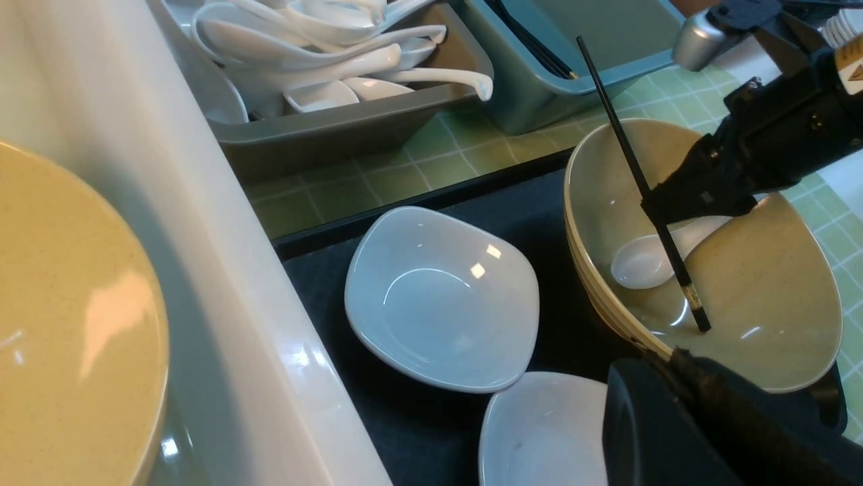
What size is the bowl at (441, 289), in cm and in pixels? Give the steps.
True size ≈ 12.9 cm
Edge pixels: (350, 264), (535, 340)
Apparent size = √((535 − 350)² + (340 − 264)²) = 200 px
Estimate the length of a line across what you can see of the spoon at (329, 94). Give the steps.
True size ≈ 4.5 cm
Edge pixels: (288, 102), (353, 90)
Apparent size = √((353 − 288)² + (102 − 90)²) = 66 px
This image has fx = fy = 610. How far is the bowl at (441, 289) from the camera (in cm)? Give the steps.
Distance from the camera = focal length × true size / apparent size = 610 × 12.9 / 200 = 39.3 cm
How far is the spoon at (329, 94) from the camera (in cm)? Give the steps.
Distance from the camera = focal length × true size / apparent size = 610 × 4.5 / 66 = 41.6 cm
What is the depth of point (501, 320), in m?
0.412
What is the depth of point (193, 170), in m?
0.255
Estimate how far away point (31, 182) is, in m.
0.269
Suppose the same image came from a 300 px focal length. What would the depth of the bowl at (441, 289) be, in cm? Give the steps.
Distance from the camera = focal length × true size / apparent size = 300 × 12.9 / 200 = 19.4 cm
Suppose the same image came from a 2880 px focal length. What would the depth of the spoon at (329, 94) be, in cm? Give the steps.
Distance from the camera = focal length × true size / apparent size = 2880 × 4.5 / 66 = 196.4 cm
